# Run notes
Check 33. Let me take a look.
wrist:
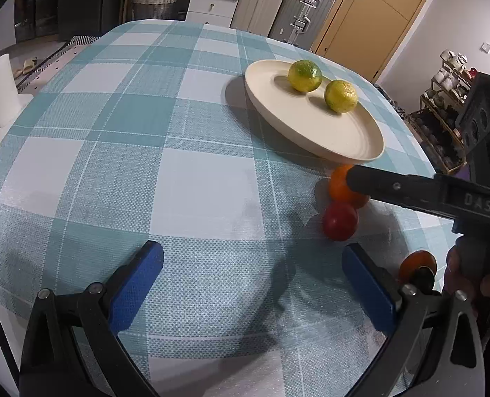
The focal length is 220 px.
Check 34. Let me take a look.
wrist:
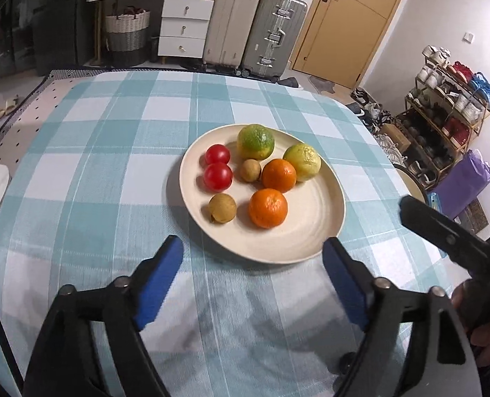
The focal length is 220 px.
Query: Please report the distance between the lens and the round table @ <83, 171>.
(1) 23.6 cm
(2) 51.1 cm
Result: (1) 23.6 cm
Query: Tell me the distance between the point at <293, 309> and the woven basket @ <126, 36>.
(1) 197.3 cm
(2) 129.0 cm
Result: (1) 197.3 cm
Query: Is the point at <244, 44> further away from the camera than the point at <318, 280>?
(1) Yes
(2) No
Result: (1) Yes
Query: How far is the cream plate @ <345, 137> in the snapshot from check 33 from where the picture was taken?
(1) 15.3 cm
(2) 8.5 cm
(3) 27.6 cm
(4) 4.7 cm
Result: (3) 27.6 cm
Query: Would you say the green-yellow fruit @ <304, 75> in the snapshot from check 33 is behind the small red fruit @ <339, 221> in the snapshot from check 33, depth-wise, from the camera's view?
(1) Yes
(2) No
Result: (1) Yes
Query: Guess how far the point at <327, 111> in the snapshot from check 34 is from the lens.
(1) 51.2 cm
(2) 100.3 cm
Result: (1) 51.2 cm
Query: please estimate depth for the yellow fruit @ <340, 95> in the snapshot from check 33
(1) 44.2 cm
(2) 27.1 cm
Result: (2) 27.1 cm
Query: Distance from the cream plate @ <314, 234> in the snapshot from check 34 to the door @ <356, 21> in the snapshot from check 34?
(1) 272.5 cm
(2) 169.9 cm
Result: (1) 272.5 cm
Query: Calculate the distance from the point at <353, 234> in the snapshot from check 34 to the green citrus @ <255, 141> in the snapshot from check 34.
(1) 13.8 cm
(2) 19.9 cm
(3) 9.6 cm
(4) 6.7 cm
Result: (2) 19.9 cm
